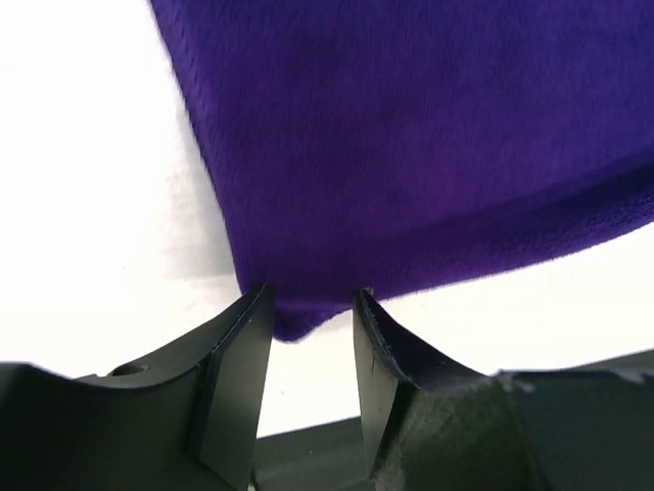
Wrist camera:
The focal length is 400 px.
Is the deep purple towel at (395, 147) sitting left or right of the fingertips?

right

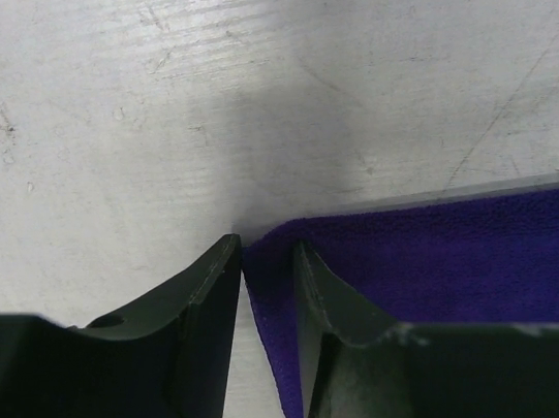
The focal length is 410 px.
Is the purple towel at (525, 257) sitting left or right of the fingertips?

right

